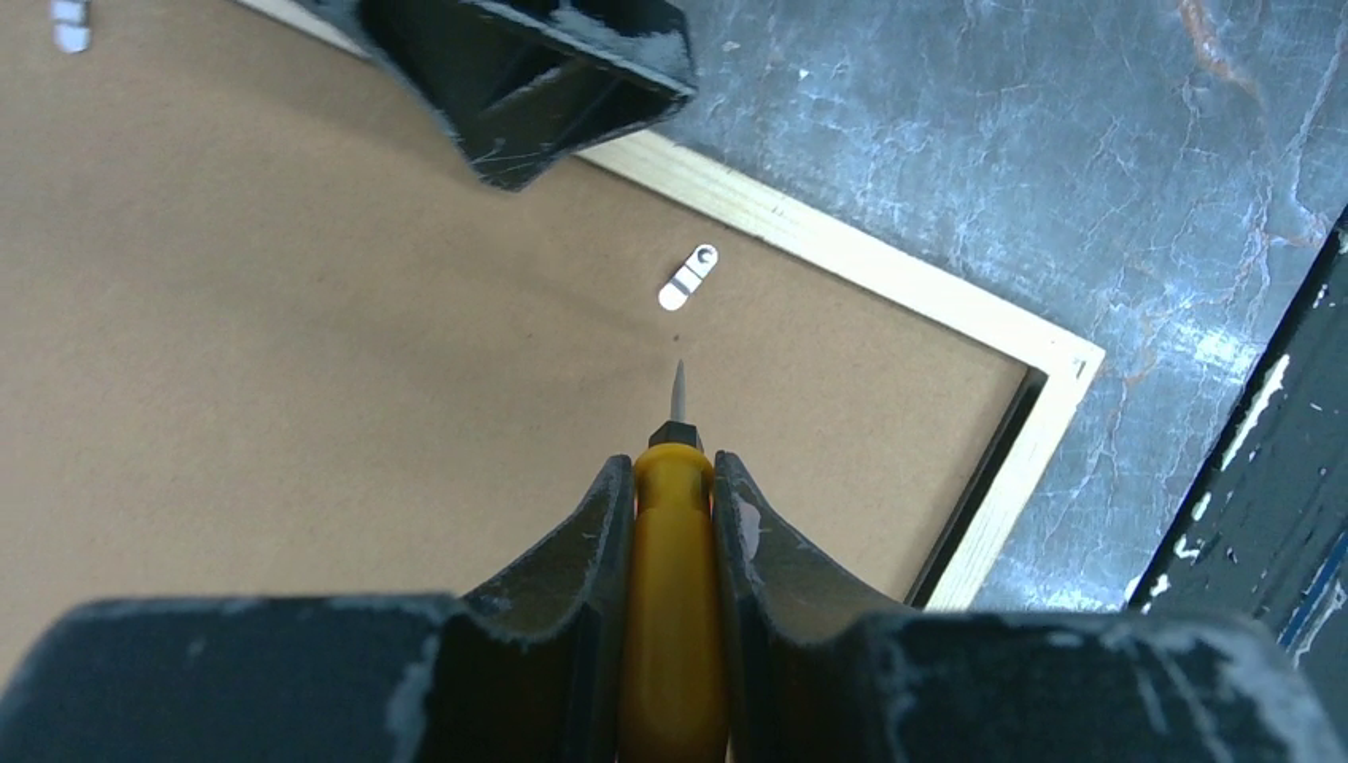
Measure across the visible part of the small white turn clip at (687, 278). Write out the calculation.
Physical size ≈ 2.4 cm
Edges: (663, 307), (713, 248)
Apparent size = √((713 - 663)² + (307 - 248)²) = 77 px
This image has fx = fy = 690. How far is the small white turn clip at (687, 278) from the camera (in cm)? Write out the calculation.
Distance from the camera = focal length × physical size / apparent size = 690 × 2.4 / 77 = 21.5 cm
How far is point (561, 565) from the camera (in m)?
0.088
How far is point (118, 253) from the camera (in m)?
0.206
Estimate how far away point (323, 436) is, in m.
0.221
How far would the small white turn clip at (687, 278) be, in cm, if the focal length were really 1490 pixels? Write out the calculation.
Distance from the camera = focal length × physical size / apparent size = 1490 × 2.4 / 77 = 46.4 cm
